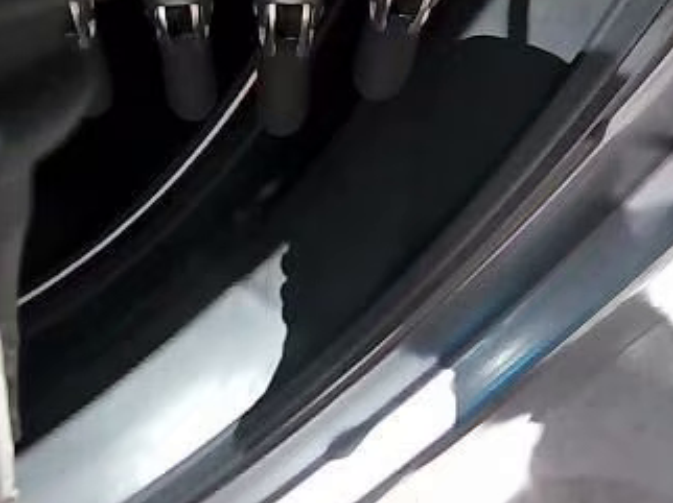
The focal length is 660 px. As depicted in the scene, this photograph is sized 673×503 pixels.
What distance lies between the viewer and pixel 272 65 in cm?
14.6

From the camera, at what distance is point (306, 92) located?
15.5 cm

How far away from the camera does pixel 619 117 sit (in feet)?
0.44

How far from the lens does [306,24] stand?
5.43 inches

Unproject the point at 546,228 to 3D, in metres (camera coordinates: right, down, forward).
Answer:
(0.041, -0.004, 0.144)

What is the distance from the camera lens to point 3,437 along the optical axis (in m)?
0.07

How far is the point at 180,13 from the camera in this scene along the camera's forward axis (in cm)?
13.5

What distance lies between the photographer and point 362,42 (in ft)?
0.48

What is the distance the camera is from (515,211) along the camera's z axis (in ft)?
0.48

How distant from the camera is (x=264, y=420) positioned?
0.515ft

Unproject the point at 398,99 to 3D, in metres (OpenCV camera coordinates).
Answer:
(0.014, -0.037, 0.167)
